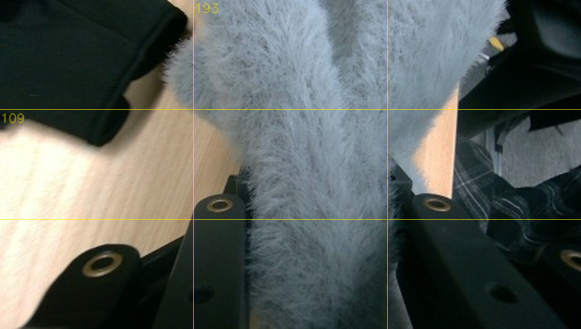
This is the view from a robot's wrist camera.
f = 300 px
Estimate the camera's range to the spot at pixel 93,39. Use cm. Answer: Roughly 13.1 centimeters
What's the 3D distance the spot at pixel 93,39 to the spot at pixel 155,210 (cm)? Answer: Roughly 8.1 centimeters
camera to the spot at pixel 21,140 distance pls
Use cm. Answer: Roughly 12.8 centimeters
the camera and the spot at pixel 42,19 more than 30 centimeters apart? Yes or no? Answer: No
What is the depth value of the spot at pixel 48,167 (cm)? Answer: Roughly 12.9 centimeters
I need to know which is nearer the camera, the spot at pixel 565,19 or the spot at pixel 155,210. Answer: The spot at pixel 155,210
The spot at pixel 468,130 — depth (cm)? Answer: Roughly 42.6 centimeters
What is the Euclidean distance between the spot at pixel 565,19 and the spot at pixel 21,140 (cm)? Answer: Roughly 38.5 centimeters
